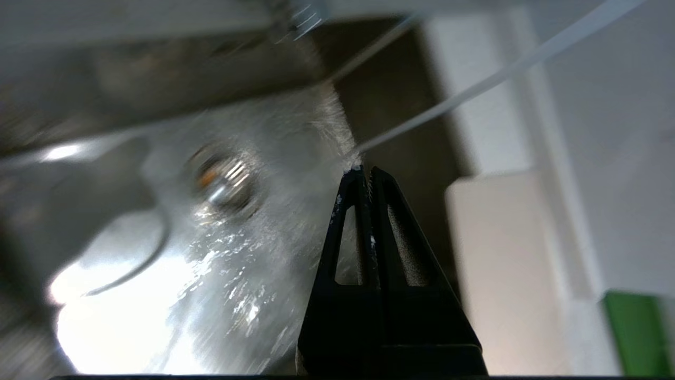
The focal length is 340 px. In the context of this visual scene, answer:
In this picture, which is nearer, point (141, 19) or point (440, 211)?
point (141, 19)

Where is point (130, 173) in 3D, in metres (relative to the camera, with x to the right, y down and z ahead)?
(-0.254, -0.026, 0.417)

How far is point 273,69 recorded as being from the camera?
0.464 meters

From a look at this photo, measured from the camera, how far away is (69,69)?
0.280 meters

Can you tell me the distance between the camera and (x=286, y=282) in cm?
52.0

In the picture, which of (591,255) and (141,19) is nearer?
(141,19)

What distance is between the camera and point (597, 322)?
64.6cm

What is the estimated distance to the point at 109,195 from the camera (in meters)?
0.401

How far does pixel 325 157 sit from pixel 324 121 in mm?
63

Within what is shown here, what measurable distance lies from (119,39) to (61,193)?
206 millimetres

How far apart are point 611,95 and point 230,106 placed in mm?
553

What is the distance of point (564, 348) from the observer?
549 mm

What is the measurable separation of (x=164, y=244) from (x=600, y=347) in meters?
0.777

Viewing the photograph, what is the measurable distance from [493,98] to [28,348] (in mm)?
643

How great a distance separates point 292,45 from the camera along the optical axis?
41.5 centimetres

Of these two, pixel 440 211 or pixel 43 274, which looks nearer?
pixel 43 274

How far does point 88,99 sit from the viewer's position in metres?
0.334

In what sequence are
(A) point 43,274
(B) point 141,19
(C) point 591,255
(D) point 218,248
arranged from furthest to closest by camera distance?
(C) point 591,255 → (D) point 218,248 → (A) point 43,274 → (B) point 141,19

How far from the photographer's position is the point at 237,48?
36.3 cm

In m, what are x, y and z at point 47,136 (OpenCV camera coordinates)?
(-0.310, -0.062, 0.363)

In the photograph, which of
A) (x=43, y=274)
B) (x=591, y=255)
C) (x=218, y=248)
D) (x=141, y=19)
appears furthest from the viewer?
(x=591, y=255)

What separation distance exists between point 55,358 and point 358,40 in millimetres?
513

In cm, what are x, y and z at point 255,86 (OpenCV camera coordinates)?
(-11.9, -15.4, 49.0)
